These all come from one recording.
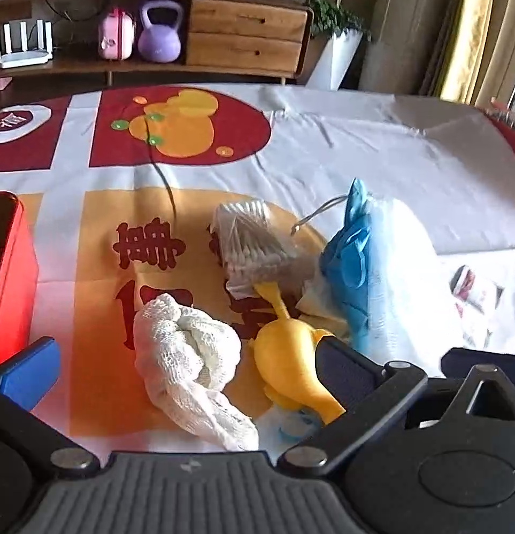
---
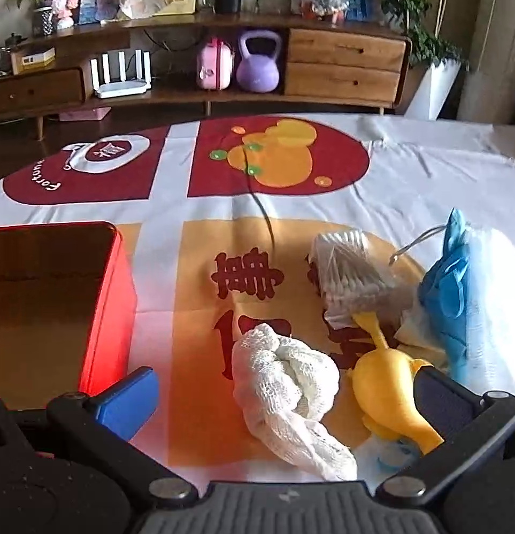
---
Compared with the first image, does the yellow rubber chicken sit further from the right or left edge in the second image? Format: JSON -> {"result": "left"}
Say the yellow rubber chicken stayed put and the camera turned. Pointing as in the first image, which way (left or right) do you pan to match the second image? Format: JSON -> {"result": "left"}
